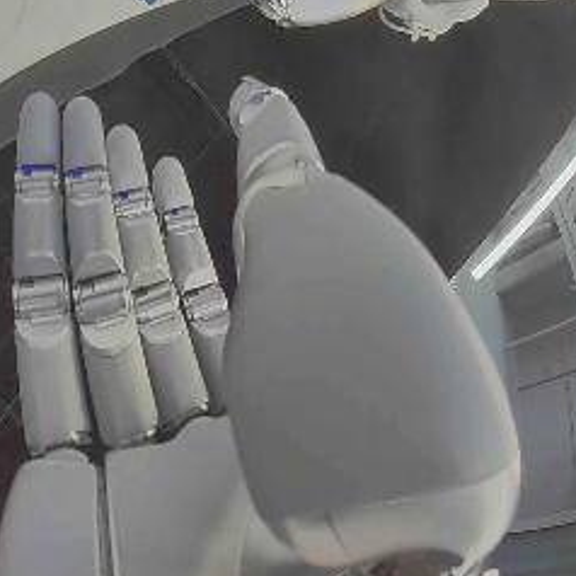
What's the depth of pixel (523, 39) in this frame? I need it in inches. 32.2in
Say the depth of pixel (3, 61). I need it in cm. 13.9cm
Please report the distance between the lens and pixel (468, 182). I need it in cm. 108.4cm
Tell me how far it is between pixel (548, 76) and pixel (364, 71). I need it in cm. 74.2cm
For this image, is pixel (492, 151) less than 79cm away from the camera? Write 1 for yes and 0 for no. 0
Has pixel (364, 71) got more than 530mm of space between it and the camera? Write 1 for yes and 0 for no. 1
